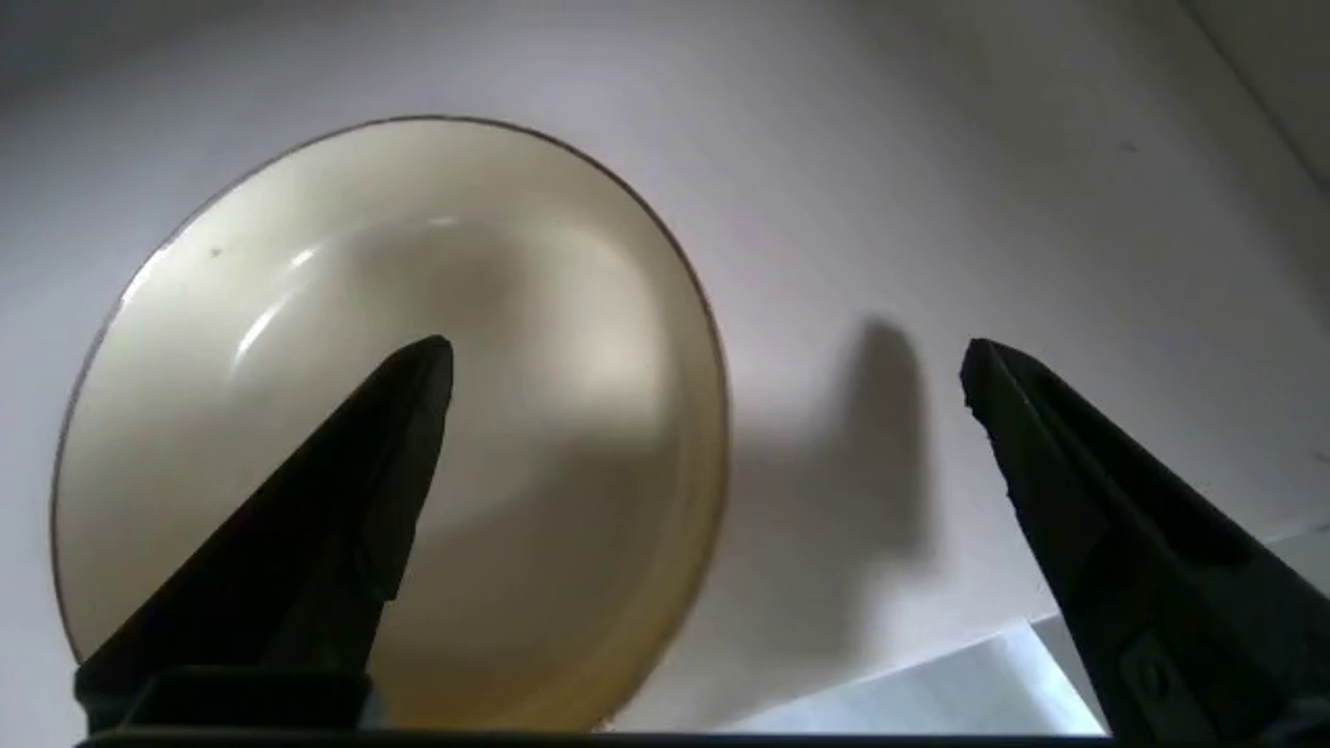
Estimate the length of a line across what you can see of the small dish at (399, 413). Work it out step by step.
Real size ≈ 14.5 cm
Edge pixels: (92, 351), (728, 481)
Apparent size = √((728 − 92)² + (481 − 351)²) = 649 px
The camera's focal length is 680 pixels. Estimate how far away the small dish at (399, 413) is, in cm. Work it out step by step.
Depth = focal length × real size / apparent size = 680 × 14.5 / 649 = 15.2 cm
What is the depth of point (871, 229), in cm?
15.7
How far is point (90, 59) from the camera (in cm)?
21.2
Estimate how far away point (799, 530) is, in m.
0.145
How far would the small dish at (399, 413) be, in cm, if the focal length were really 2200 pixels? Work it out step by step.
Depth = focal length × real size / apparent size = 2200 × 14.5 / 649 = 49.2 cm
